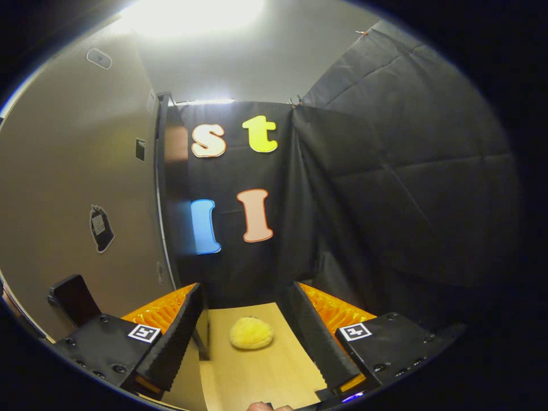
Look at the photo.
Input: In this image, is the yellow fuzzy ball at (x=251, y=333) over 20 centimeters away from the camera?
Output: Yep
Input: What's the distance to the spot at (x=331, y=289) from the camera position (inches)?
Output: About 27.4 inches.
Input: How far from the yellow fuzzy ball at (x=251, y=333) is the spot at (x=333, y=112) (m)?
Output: Roughly 0.921 meters.
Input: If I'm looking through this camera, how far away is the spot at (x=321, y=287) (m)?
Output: It's roughly 0.741 meters from the lens.
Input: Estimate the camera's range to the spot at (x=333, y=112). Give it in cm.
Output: 61.0 centimeters, roughly.
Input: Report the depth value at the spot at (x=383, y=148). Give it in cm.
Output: 44.4 centimeters, roughly.
